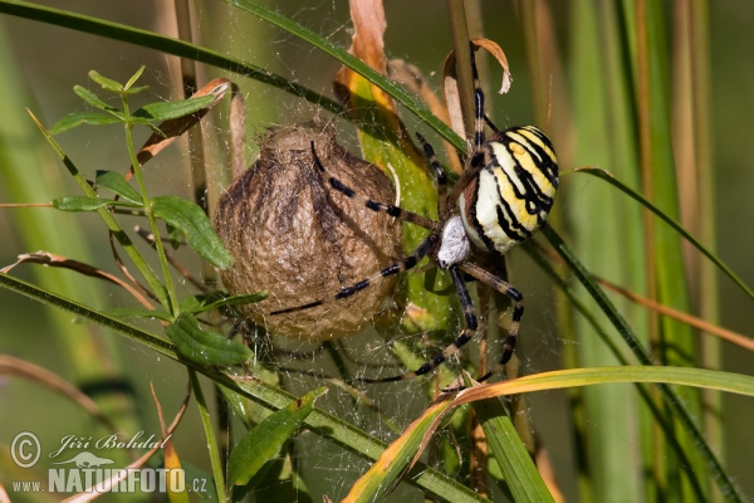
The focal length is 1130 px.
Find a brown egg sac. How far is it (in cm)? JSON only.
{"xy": [308, 237], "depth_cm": 12.0}
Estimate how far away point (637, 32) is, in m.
0.135
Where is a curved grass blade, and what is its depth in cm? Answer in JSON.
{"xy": [667, 221], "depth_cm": 12.0}
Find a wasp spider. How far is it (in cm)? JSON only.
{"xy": [474, 219], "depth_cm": 13.7}
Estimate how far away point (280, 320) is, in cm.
12.2
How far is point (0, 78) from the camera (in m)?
0.151
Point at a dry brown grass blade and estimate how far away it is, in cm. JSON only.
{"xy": [670, 311], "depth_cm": 13.5}
